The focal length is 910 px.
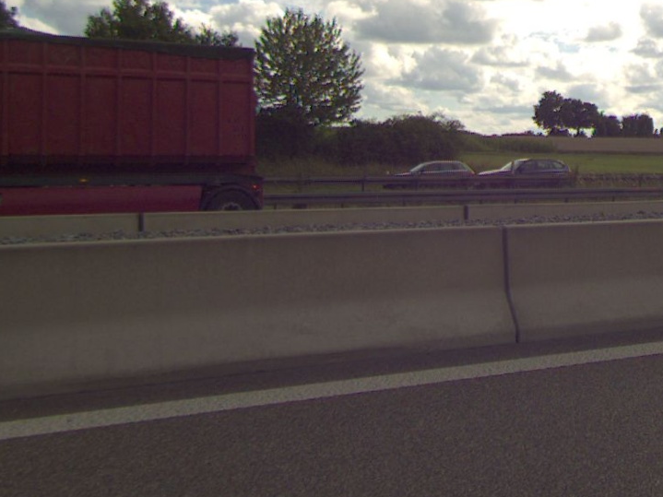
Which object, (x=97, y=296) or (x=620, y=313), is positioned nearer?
(x=97, y=296)

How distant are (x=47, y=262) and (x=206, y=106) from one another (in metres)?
13.2

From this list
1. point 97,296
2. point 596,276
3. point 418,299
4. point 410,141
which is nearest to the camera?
point 97,296

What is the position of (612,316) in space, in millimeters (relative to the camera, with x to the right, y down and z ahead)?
(2223, 546, 7076)

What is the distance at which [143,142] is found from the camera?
18655 mm

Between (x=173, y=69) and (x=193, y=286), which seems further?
(x=173, y=69)

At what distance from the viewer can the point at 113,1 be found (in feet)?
156

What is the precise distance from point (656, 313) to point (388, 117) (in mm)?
45770

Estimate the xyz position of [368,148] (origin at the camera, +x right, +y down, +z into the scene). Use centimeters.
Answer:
(204, -525, 5080)

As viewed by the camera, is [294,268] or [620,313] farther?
[620,313]

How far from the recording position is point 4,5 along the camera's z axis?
46130 mm

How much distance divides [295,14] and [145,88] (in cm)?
3314

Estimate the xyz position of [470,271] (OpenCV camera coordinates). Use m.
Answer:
(1.03, 0.18, 6.82)

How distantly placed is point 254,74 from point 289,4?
106ft

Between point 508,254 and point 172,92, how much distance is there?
1292 centimetres

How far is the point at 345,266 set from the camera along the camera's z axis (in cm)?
652

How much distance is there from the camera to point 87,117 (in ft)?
60.0

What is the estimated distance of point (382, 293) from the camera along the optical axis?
663 centimetres

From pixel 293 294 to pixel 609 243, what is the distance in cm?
260

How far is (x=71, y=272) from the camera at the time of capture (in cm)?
599

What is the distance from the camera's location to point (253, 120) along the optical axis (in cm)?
1925

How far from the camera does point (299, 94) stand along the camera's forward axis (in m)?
19.5

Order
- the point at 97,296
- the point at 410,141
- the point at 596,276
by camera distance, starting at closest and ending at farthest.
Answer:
the point at 97,296, the point at 596,276, the point at 410,141
